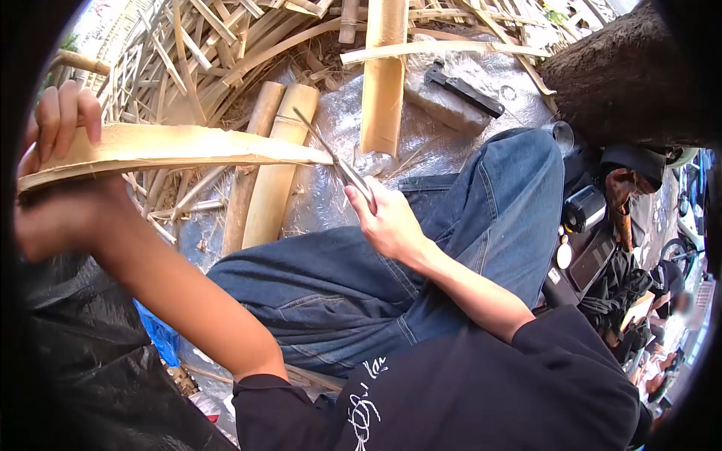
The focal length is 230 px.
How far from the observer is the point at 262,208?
447 millimetres

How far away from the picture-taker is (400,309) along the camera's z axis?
0.397 m

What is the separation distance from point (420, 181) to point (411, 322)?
273 millimetres

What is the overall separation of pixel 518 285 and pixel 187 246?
898 millimetres

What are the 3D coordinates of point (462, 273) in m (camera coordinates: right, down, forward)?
(0.139, 0.077, 0.320)

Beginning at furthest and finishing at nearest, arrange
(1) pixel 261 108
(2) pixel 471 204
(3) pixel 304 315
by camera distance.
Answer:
(1) pixel 261 108, (2) pixel 471 204, (3) pixel 304 315

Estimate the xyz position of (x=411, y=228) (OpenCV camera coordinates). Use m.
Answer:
(0.058, 0.010, 0.318)

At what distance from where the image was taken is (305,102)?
0.423 m

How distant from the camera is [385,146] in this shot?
47.2 centimetres

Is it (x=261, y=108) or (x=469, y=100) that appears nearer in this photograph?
(x=469, y=100)

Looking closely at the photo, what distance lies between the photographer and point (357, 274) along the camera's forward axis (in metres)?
0.407

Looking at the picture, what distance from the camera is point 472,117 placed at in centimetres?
36.6

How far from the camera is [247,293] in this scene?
0.994 feet

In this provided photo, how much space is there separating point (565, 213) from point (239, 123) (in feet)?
2.860

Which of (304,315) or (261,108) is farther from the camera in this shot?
(261,108)

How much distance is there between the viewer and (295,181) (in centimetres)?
50.8

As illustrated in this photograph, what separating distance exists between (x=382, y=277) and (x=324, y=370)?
0.213 metres

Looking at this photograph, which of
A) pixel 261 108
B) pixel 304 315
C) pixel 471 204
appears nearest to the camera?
pixel 304 315

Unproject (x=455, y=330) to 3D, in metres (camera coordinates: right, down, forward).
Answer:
(0.143, 0.182, 0.336)

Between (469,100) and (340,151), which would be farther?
(340,151)

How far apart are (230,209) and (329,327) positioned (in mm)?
352

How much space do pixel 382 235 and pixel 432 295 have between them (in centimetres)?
14.8

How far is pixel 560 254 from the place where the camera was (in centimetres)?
40.0
